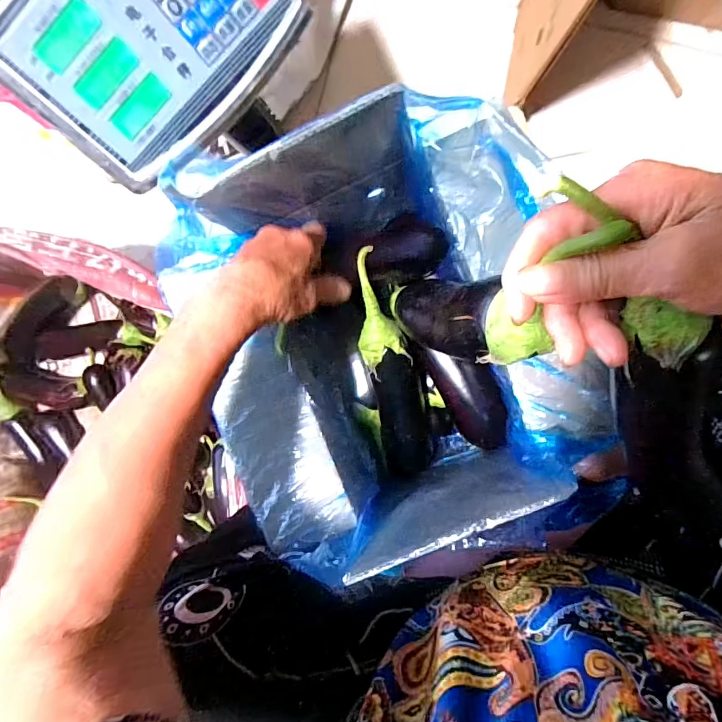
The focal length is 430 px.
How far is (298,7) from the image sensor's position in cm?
38.8

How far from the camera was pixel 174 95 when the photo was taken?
1.316 feet

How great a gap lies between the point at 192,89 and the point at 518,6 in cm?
52.0

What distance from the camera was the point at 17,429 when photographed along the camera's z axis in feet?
2.642

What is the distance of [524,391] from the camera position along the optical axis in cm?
36.1

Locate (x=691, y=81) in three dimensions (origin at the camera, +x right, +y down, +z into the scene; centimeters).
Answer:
(46.0, -38.4, 58.6)

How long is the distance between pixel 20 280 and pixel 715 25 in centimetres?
101.4

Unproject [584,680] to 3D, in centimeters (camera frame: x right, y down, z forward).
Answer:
(13.0, 18.6, 22.8)

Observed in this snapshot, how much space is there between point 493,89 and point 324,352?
49.8 cm

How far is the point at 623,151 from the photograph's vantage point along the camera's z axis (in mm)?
623

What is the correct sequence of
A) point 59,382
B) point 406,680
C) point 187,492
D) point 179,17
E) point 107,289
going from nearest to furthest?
point 406,680 < point 179,17 < point 107,289 < point 187,492 < point 59,382

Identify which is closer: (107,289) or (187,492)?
(107,289)

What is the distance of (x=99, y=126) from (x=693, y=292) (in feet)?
1.511

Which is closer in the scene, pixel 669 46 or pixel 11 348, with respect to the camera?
pixel 669 46

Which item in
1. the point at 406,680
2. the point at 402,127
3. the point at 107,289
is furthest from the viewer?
the point at 107,289

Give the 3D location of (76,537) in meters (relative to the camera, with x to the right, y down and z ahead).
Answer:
(-0.144, 0.091, 0.224)

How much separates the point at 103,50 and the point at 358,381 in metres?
0.362

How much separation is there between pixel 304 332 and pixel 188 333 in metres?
0.151

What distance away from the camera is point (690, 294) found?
156 mm

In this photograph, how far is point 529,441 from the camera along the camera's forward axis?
362mm

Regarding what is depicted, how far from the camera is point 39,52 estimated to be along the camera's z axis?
36.5 cm

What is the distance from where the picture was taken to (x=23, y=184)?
0.974 m

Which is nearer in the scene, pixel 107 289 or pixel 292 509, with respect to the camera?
pixel 292 509
